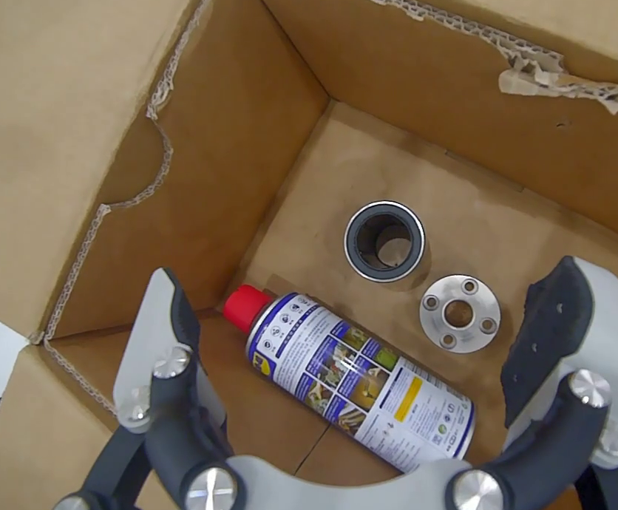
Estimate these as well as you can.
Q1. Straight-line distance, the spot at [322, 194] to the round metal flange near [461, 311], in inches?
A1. roughly 5.8in

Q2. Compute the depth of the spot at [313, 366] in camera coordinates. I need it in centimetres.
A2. roughly 23.4cm

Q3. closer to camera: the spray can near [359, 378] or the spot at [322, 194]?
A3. the spray can near [359, 378]

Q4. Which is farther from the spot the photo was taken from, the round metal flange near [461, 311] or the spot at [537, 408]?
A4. the round metal flange near [461, 311]

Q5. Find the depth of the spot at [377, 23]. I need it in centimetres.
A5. roughly 15.5cm

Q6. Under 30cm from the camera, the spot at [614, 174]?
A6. yes

